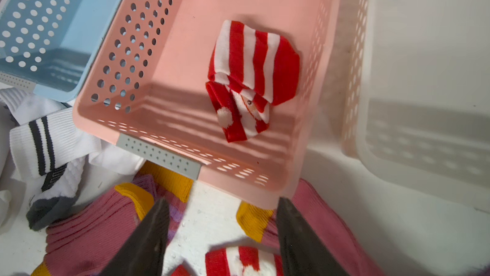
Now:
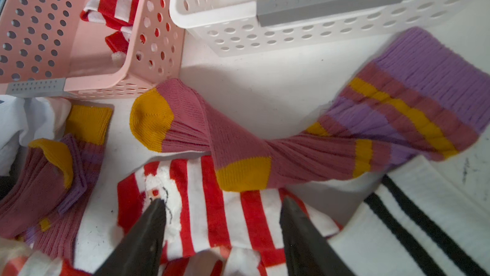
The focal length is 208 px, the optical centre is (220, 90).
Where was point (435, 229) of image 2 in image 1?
out of view
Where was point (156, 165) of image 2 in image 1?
[255, 255]
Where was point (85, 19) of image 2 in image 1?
[212, 78]
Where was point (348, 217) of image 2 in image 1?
out of view
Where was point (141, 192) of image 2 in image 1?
[232, 275]
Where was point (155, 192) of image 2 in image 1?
out of view
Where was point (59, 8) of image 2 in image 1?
[154, 25]
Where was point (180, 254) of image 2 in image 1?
out of view
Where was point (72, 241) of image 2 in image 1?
out of view
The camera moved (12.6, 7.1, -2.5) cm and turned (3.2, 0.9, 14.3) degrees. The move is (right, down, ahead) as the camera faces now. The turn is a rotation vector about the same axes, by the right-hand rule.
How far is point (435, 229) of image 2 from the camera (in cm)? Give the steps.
Same point in image 1: out of view, so can't triangulate
Depth ≈ 13.3 cm
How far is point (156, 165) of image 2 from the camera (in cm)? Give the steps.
Same point in image 1: (255, 255)
Lens distortion: small, but non-square pixels can throw off triangulation
Depth ≈ 20.5 cm
